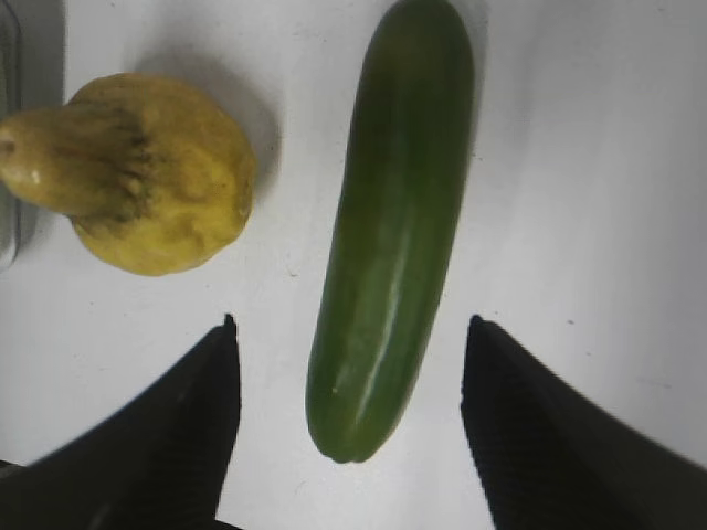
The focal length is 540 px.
[request] Which side of the yellow pear do I nudge, right or left, so it ends up closer to the middle of the image?
[reply] left
[request] Suppose the yellow pear were carried across to the other side of the gripper. Would the gripper then be to the right of it, as the camera sees it?
[reply] no
